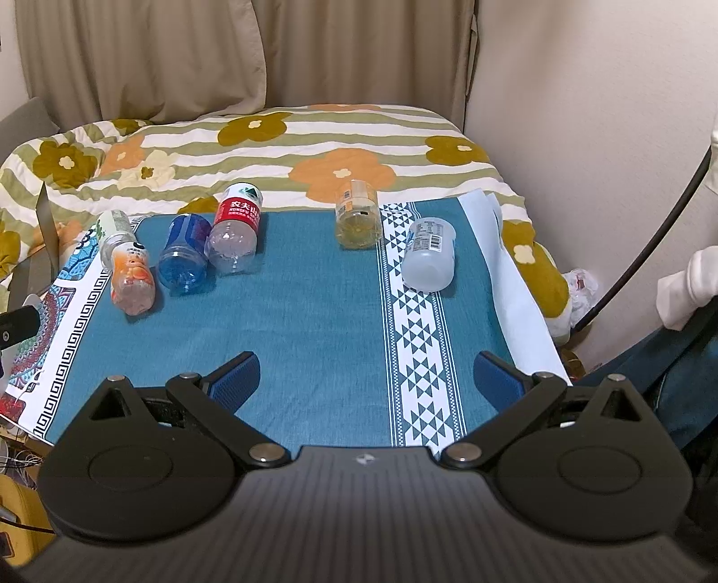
<question>Depth estimate for point (107, 235), please.</question>
<answer>35.7 centimetres, roughly.</answer>
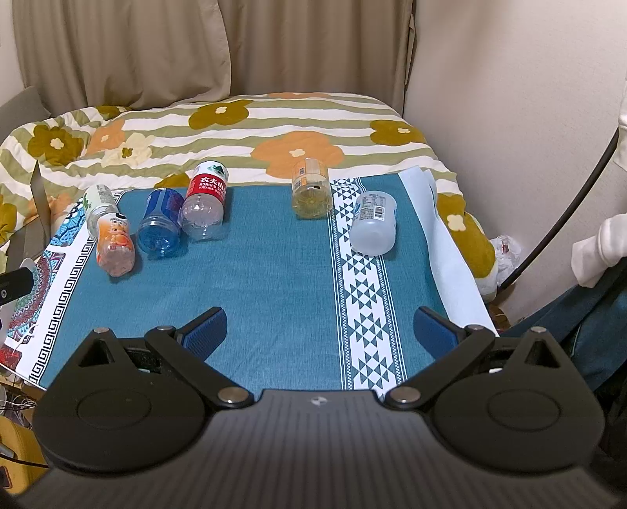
<question>Depth estimate for point (284, 415), please.</question>
<answer>5.0 centimetres, roughly.</answer>
